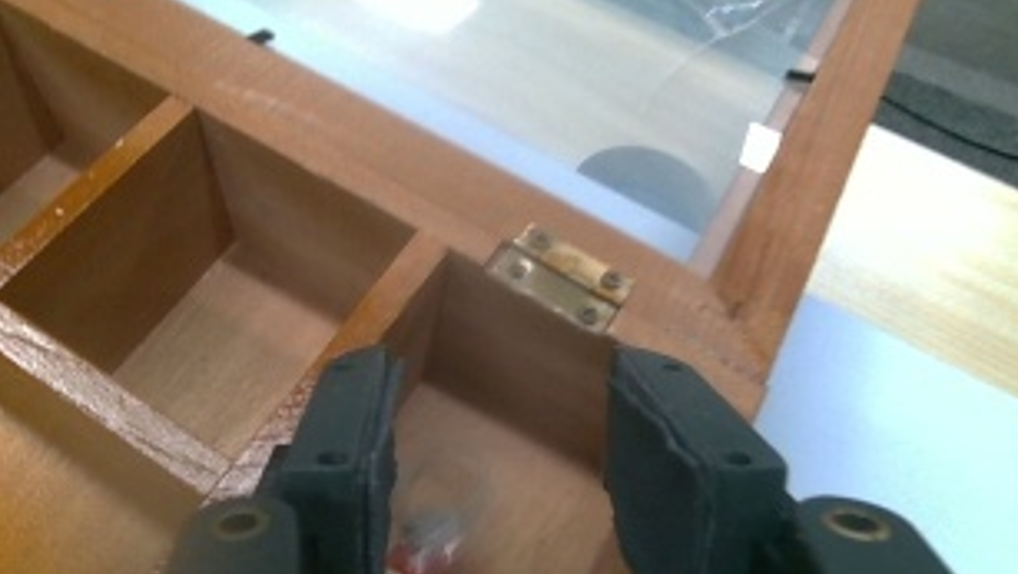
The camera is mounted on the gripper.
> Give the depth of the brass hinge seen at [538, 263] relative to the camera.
roughly 14.1 cm
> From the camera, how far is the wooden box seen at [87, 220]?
roughly 14.1 cm
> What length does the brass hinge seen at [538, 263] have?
roughly 2.5 cm
